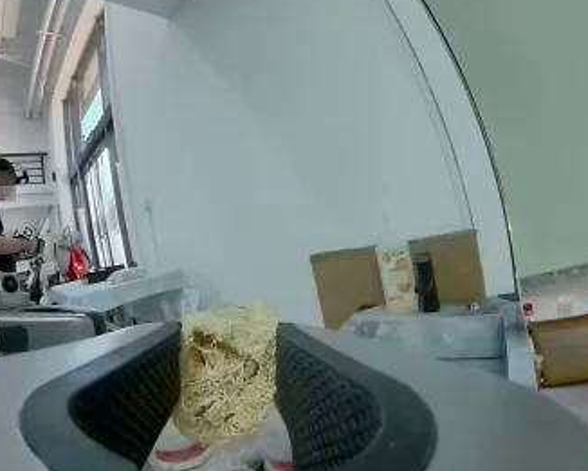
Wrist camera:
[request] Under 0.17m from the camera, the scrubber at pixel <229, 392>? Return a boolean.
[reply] true
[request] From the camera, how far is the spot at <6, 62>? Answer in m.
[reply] 2.85m
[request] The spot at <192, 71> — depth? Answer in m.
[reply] 1.36m
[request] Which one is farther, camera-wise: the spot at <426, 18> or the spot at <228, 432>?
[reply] the spot at <426, 18>
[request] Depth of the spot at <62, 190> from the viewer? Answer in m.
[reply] 4.03m
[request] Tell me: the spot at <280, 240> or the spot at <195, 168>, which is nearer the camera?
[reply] the spot at <280, 240>
